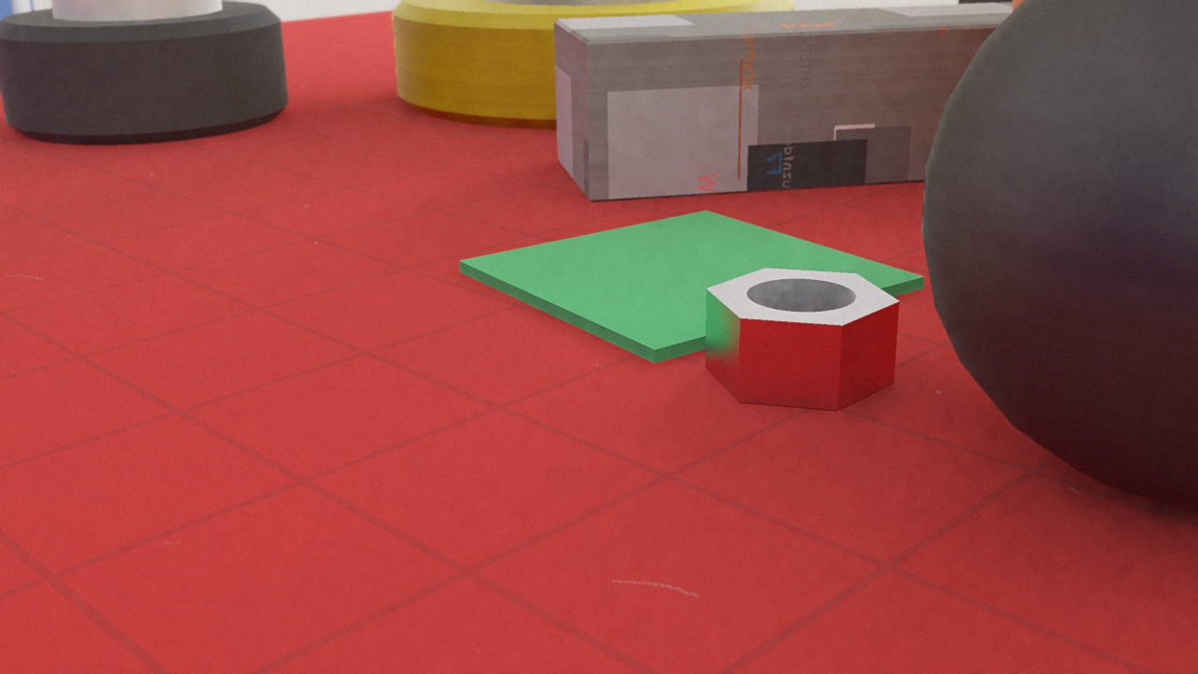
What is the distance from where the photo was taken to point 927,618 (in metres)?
0.138

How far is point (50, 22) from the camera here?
0.387m

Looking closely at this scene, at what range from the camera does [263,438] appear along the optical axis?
0.184 metres

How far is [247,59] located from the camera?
39.8 centimetres

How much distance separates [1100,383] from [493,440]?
8.3cm

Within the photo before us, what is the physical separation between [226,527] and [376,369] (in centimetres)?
5.4

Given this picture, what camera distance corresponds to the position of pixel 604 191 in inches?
12.22

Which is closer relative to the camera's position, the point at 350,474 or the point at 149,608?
the point at 149,608

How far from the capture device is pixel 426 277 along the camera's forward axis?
256 mm

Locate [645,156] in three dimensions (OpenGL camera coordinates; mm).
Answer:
(11, 43, -310)

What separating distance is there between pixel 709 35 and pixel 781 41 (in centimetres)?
1.7

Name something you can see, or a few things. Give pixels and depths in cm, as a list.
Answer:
- nut (800, 343): 18.8 cm

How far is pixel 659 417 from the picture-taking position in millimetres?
189

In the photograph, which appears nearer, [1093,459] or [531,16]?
[1093,459]

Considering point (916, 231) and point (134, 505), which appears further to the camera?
point (916, 231)

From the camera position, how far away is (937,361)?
0.209 metres

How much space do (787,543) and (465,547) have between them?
0.038m

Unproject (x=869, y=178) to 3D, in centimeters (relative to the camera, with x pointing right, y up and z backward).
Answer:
(6.7, 4.0, -32.2)
